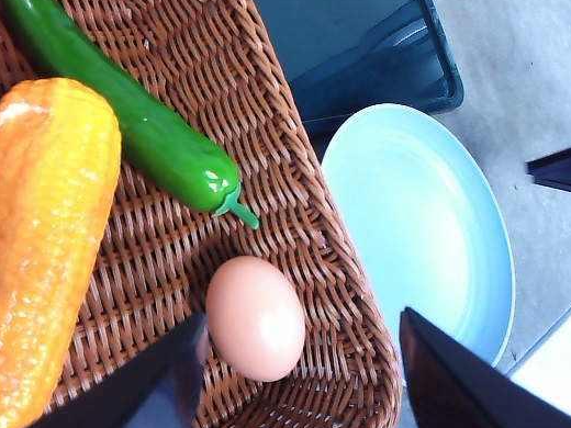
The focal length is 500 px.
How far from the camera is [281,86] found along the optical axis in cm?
24.7

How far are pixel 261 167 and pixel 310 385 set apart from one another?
0.371 feet

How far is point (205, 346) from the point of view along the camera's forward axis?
0.122m

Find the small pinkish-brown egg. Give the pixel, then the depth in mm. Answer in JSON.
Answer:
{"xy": [256, 317], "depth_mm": 222}

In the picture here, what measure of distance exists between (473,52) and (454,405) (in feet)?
1.595

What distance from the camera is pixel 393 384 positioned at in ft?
0.781

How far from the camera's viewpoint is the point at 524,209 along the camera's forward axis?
0.482 m

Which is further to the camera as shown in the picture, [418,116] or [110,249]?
[418,116]

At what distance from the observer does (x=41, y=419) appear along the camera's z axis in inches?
3.17

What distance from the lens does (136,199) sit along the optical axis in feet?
0.803

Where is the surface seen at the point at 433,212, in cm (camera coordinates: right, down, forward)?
(11.8, -0.1, 39.5)

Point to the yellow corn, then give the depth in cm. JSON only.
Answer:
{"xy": [28, 258], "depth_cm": 17.3}

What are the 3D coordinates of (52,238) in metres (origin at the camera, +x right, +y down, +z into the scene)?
(-0.081, 0.008, 0.178)

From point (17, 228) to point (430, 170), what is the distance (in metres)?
0.316

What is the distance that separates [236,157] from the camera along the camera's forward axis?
0.846 feet

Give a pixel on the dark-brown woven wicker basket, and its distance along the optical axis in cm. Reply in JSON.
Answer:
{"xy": [317, 246], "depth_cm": 24.8}

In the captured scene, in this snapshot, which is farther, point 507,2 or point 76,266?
point 507,2

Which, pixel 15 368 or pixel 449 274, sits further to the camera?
pixel 449 274

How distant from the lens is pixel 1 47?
228 millimetres

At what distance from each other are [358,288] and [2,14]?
205 mm
